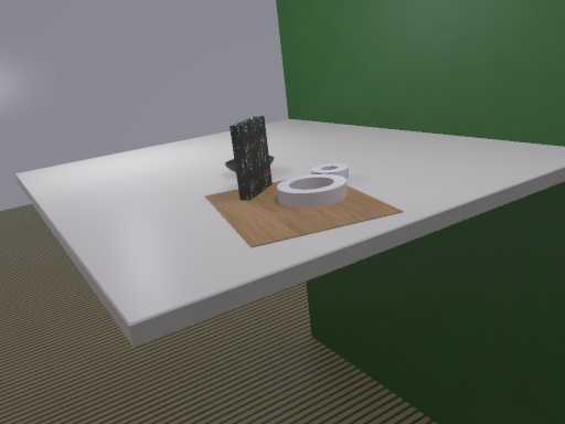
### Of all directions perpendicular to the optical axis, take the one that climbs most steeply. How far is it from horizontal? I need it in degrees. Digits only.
72

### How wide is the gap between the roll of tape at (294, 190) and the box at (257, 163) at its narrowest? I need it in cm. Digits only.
4.7

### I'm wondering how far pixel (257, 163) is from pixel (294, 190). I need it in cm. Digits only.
11.5

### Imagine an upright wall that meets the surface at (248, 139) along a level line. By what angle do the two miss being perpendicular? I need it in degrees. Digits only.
89

